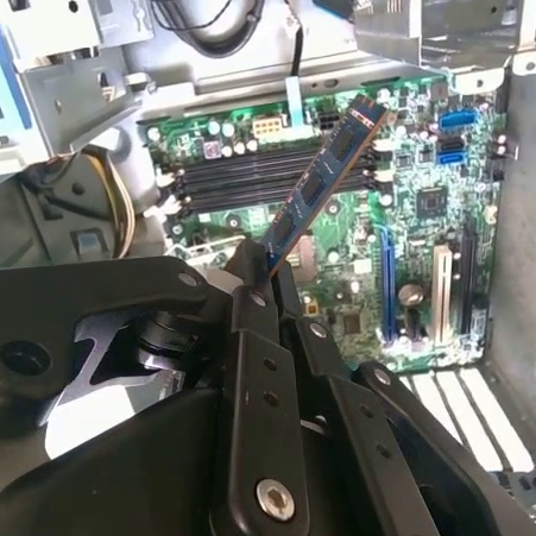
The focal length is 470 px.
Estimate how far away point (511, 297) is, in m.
0.351
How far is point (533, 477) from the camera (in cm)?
31.6
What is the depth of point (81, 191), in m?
0.358
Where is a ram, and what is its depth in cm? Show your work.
Location: (322, 190)
Endpoints: (267, 262), (373, 103)
Span in pixels = √((373 − 267)² + (262 − 103)²) = 191 px
Actual span ≈ 5.4 cm
Depth = focal length × actual span / span in pixels = 470 × 5.4 / 191 = 13.3 cm
